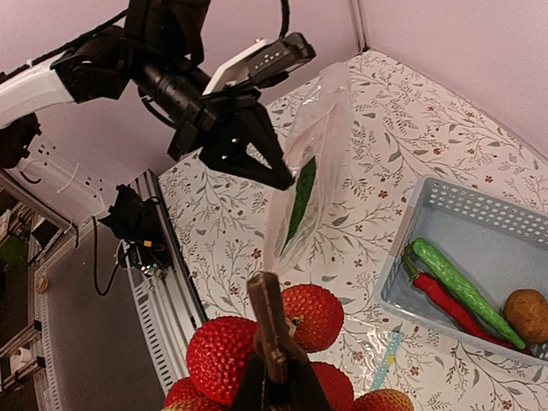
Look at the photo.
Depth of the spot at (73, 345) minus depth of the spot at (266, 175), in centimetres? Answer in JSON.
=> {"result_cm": 25.3}
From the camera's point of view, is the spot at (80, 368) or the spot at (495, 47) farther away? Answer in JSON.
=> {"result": "spot at (80, 368)"}
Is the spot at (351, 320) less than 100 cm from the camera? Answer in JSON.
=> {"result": true}
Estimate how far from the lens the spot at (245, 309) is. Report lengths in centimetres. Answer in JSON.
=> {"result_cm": 46.3}
